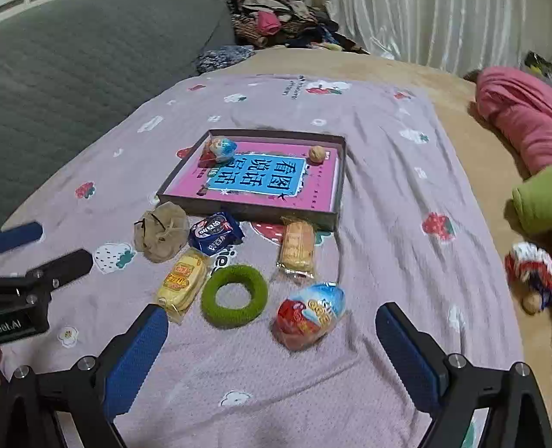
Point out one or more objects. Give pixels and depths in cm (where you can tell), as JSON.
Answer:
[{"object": "tan pouch", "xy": [161, 231], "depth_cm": 36.1}, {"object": "foil egg snack", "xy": [311, 313], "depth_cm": 23.8}, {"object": "blue cookie pack", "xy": [216, 233], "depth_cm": 36.3}, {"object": "shallow box", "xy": [337, 182]}, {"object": "walnut", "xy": [317, 154], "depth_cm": 48.1}, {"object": "egg-shaped snack", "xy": [220, 148], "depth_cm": 49.2}]

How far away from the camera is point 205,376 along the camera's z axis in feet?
0.774

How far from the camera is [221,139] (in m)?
0.498

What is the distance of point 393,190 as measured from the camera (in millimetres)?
429

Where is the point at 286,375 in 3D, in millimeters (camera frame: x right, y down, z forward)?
(11, 153, 238)

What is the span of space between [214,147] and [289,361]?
0.402m

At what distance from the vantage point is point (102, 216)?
42.9cm

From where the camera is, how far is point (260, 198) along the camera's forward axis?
1.443 feet

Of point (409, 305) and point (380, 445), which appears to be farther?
point (409, 305)

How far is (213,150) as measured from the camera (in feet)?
1.619

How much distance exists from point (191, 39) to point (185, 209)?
47.71 inches

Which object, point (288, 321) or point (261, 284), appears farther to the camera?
point (261, 284)

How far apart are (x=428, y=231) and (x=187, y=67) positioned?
1.306 metres

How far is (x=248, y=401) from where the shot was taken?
0.218 metres

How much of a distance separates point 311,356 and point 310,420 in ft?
0.231

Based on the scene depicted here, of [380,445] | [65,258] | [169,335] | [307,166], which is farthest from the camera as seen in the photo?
[307,166]

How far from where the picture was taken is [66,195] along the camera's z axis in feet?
1.567

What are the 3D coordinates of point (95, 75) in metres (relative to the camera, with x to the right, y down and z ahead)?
(-0.634, -0.531, 0.666)
